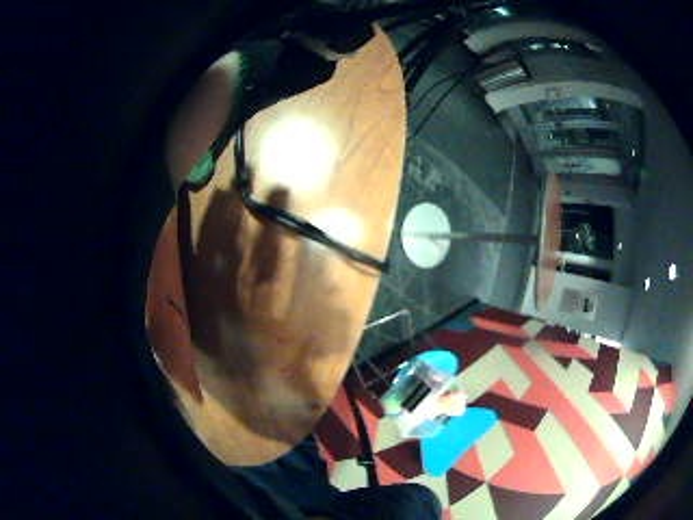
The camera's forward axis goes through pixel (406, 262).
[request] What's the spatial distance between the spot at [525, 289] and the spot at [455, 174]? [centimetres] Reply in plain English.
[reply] The straight-line distance between the spot at [525, 289] and the spot at [455, 174] is 200.1 cm.
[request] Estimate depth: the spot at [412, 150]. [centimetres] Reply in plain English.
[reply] The range from the camera to the spot at [412, 150] is 116.8 cm.
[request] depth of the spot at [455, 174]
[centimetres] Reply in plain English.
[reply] The range from the camera to the spot at [455, 174] is 140.9 cm.
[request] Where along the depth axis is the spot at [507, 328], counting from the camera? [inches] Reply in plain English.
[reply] The spot at [507, 328] sits 46.1 in from the camera.
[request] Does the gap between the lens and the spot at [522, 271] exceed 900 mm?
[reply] yep
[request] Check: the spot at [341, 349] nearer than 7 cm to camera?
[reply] nope
